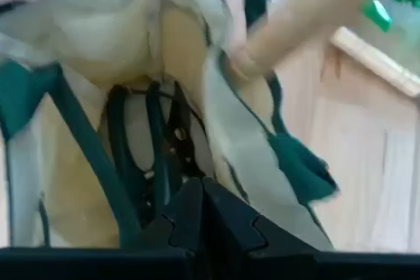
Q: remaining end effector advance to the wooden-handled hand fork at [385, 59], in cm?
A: 17.8 cm more.
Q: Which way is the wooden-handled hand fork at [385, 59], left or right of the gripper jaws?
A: Right for the wooden-handled hand fork at [385, 59].
